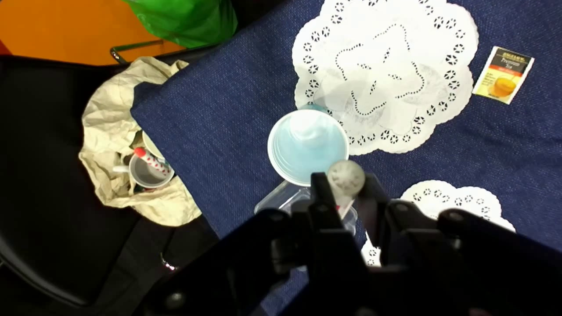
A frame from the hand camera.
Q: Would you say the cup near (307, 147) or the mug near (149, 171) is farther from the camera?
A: mug
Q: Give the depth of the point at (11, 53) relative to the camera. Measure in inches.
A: 48.5
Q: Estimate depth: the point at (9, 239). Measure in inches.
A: 20.6
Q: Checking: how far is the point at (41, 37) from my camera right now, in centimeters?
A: 119.9
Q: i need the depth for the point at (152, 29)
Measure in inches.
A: 41.5
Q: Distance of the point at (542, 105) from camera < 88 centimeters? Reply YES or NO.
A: YES.
